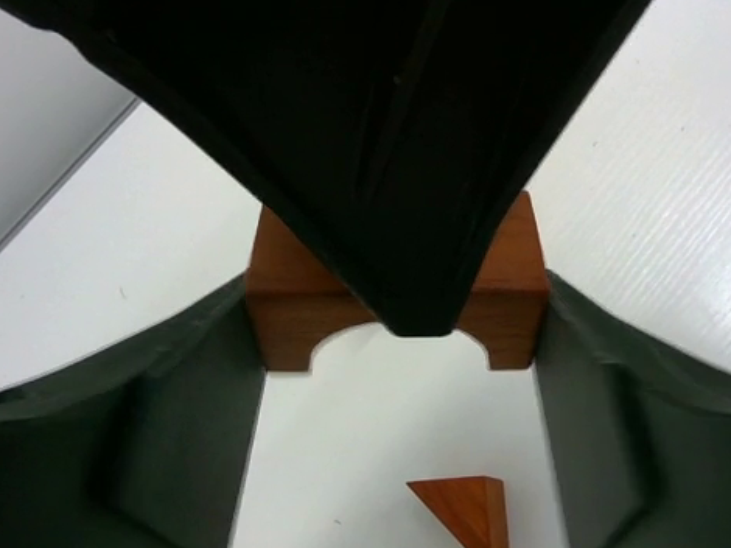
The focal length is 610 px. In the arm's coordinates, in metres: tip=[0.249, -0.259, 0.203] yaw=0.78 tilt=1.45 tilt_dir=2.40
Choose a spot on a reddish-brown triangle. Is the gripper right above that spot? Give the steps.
Reddish-brown triangle: at (467, 503)
Going straight down, the gripper lands at: (570, 439)
Gap right in the picture ≈ -0.047 m
Gap up in the picture ≈ -0.029 m
Picture right, in the arm's axes = (cos(yaw), sin(yaw)) = (cos(0.78), sin(0.78)) = (0.711, 0.703)
Picture up, in the arm's axes = (-sin(yaw), cos(yaw)) = (-0.703, 0.711)
Move = gap right * picture right + gap up * picture up = -0.047 * (0.711, 0.703) + (-0.029) * (-0.703, 0.711) = (-0.013, -0.054) m
Target = tip + move = (0.249, -0.259) + (-0.013, -0.054) = (0.236, -0.313) m
Distance to move = sqrt((-0.013)^2 + (-0.054)^2) = 0.056 m
Lined up (within 0.02 m)? 0.056 >= 0.02, so no
